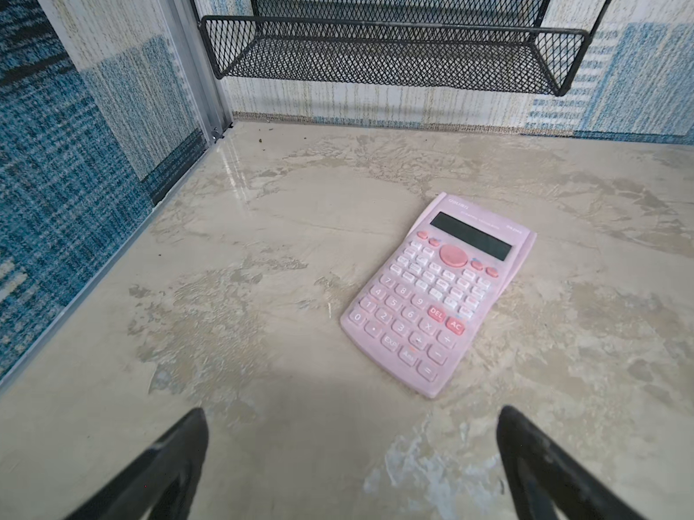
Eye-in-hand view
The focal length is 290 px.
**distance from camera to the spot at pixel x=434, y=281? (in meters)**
about 0.207m

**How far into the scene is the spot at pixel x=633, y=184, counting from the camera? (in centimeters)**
about 29.1cm

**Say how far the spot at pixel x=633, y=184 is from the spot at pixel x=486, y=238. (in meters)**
about 0.204m

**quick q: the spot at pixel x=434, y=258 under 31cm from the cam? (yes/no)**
yes

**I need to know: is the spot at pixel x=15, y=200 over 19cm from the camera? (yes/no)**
yes

